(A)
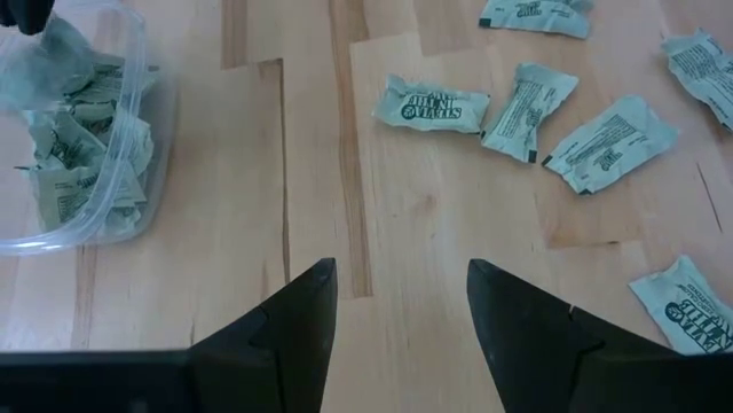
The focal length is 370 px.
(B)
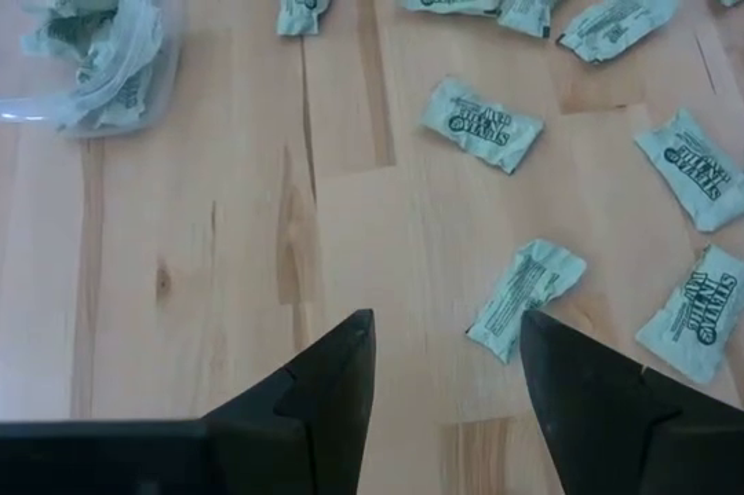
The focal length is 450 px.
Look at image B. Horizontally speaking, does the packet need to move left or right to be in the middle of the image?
left
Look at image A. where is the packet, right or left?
right
